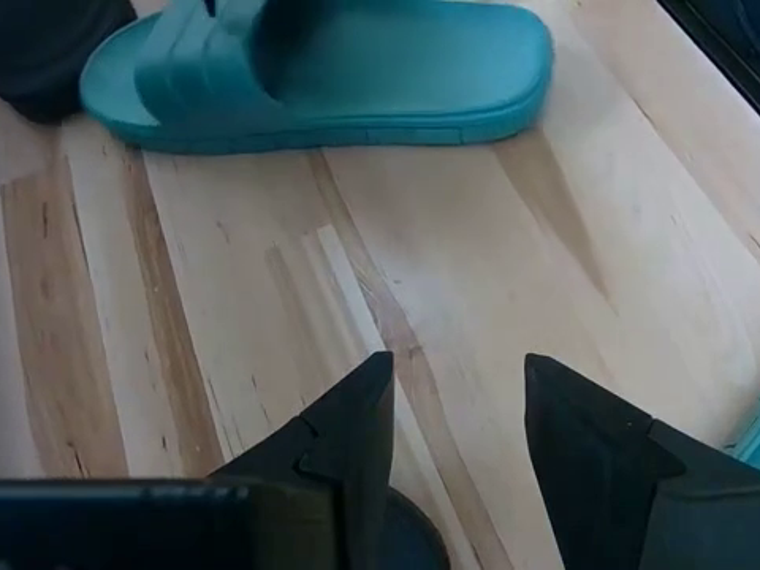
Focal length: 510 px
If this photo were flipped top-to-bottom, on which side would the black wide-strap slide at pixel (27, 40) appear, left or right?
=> left
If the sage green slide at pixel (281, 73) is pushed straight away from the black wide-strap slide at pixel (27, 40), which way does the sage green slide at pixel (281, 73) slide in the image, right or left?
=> right
